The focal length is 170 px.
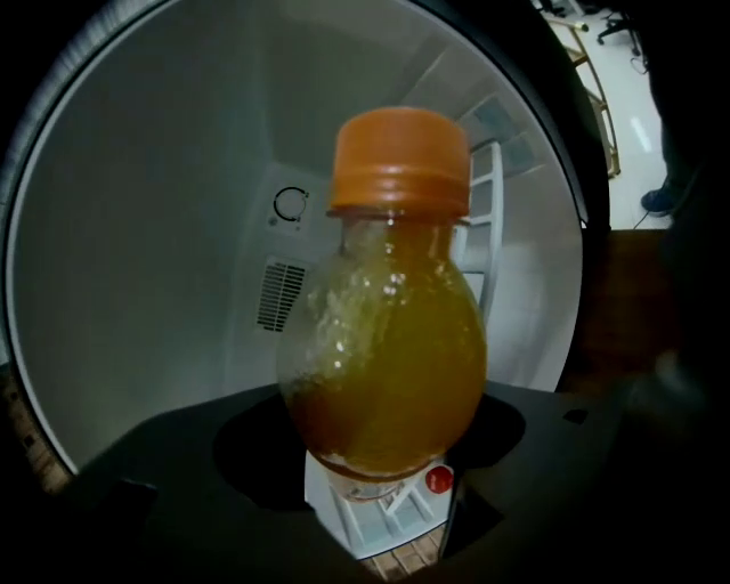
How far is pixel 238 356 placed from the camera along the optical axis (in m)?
0.20

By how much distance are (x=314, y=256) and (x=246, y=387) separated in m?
0.22

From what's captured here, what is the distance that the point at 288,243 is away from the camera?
209 mm

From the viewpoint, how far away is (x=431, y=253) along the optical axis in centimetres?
5.1

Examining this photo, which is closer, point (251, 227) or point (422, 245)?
point (422, 245)

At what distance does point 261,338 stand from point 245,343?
0.079 feet

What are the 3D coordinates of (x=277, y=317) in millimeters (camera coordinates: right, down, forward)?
(-121, 38, 213)

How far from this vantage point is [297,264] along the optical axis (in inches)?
8.55

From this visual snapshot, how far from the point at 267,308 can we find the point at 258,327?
30 millimetres

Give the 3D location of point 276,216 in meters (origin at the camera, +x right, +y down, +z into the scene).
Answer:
(-0.118, -0.095, 0.197)

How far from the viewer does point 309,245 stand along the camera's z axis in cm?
22.1

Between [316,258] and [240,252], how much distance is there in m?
0.10

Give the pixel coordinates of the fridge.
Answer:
[137, 262]

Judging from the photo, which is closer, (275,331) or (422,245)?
(422,245)

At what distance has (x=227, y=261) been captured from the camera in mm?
167

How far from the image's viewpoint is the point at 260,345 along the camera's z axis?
0.677 feet

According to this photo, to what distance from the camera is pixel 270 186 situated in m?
0.19
